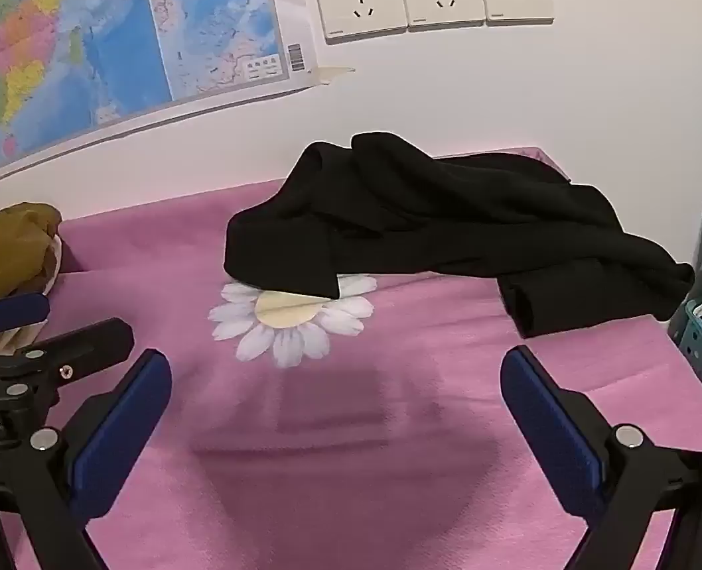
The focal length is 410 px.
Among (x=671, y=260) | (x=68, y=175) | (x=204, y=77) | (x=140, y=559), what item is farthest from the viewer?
(x=68, y=175)

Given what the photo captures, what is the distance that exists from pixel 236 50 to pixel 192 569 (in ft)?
1.426

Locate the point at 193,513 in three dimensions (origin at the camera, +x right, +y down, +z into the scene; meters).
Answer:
(-0.079, 0.120, 0.177)

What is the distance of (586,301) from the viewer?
22.5 cm

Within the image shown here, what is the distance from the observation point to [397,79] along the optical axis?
0.383 metres

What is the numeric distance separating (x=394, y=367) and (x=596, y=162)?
1.258ft

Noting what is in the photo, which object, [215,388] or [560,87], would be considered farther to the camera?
[560,87]

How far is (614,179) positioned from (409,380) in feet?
1.339

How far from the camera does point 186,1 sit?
0.325 meters

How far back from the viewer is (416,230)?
321mm

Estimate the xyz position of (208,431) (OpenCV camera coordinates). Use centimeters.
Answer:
(-8.4, 9.0, 22.7)

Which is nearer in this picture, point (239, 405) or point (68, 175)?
point (239, 405)

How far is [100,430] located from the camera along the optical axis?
2.78 inches

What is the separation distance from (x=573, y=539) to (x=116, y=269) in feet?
1.630

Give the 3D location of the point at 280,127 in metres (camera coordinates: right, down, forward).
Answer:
(-0.074, -0.168, 0.410)

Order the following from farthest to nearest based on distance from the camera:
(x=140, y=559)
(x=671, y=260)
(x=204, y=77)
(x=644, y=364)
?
(x=204, y=77) → (x=671, y=260) → (x=644, y=364) → (x=140, y=559)

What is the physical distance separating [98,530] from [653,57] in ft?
2.211

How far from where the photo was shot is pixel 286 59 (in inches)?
14.52

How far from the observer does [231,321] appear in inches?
12.59

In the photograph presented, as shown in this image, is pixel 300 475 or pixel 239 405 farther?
pixel 239 405

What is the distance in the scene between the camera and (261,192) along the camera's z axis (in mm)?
438

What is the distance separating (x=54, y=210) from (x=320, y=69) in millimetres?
406

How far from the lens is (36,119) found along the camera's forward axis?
1.243ft
